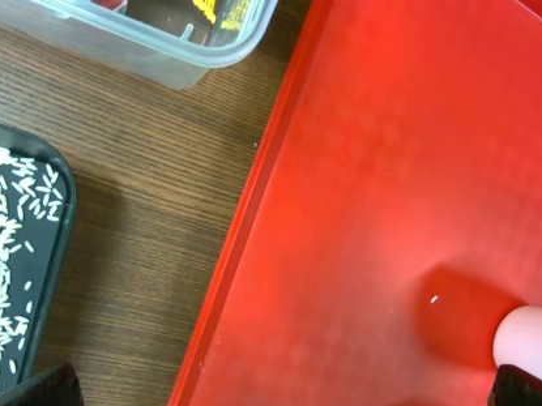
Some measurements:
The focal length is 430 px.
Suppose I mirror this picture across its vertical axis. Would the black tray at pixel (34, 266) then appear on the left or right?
right

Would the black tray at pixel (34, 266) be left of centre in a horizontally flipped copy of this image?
no

